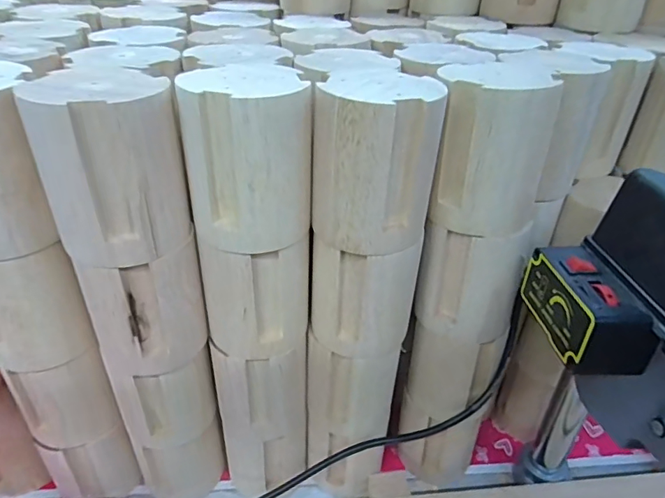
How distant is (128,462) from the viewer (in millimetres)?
430

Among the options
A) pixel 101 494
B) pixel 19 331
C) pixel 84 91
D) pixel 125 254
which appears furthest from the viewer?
pixel 101 494

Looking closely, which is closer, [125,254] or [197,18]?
[125,254]

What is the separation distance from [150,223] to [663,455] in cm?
33.2

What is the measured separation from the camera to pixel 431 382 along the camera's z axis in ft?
1.37

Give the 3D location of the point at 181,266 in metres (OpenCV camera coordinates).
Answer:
(-0.101, 0.012, 0.311)

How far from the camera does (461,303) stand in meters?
0.36

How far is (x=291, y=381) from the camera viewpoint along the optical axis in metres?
0.39

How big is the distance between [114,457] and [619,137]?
20.92 inches

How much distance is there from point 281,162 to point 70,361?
23.0 cm

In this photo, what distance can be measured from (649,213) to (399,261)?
0.15 m

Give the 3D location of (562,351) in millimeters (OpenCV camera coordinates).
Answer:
(144, 64, 291)

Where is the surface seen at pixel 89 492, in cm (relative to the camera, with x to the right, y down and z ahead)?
(-22.7, 22.7, 43.5)

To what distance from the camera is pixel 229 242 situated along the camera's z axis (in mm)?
295

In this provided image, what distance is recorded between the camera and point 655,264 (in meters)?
0.26

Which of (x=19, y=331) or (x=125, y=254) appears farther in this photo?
(x=19, y=331)

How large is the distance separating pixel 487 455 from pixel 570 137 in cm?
35.2

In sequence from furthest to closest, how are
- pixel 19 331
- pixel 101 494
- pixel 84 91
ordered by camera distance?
pixel 101 494 > pixel 19 331 > pixel 84 91

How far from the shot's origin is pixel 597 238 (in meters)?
0.31

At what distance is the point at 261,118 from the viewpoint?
251mm

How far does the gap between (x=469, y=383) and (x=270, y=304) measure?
0.19 m

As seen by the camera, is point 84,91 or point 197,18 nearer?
point 84,91

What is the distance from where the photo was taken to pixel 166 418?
1.271 feet
